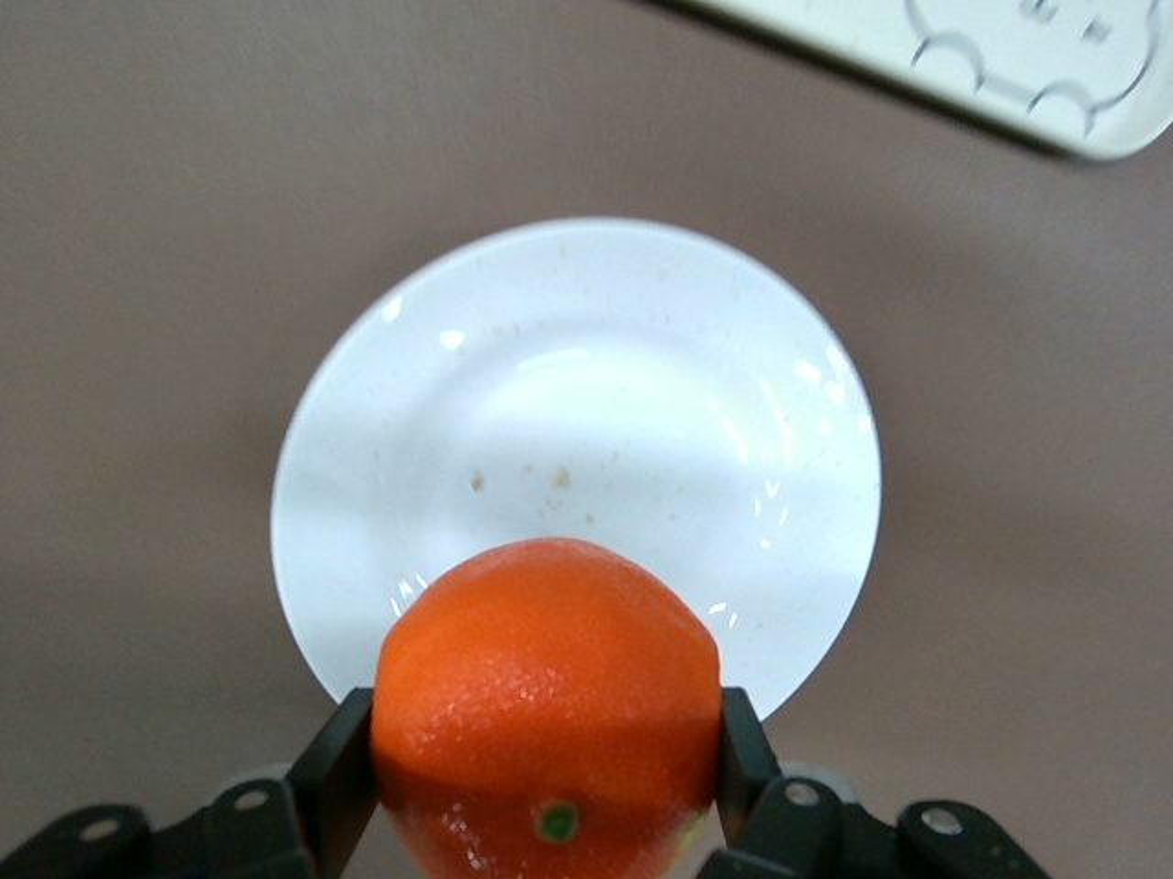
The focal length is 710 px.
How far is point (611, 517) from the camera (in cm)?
28.7
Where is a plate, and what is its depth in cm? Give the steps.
Location: (620, 385)
Endpoints: (283, 450), (878, 475)
Apparent size = sqrt((878 - 283)^2 + (475 - 450)^2) = 596 px
Actual size ≈ 21.6 cm
Depth = focal length * actual size / apparent size = 710 * 21.6 / 596 = 25.7 cm
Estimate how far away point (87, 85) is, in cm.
22.0
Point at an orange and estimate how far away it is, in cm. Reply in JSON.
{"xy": [547, 713], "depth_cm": 12.3}
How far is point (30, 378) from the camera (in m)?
0.24
